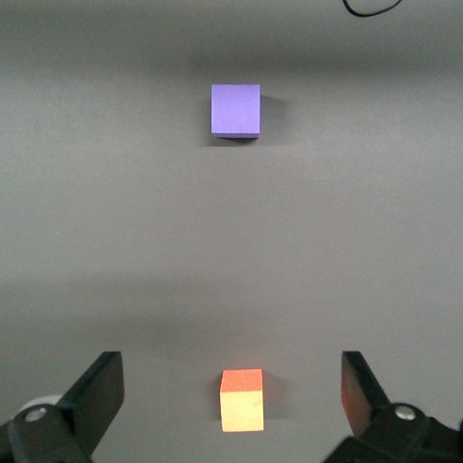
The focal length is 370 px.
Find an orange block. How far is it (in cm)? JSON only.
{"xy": [242, 397], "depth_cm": 53.2}
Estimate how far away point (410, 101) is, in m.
0.514
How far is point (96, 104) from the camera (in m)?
0.519
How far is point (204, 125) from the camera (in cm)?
52.2
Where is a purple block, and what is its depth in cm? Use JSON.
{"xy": [235, 108], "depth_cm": 46.5}
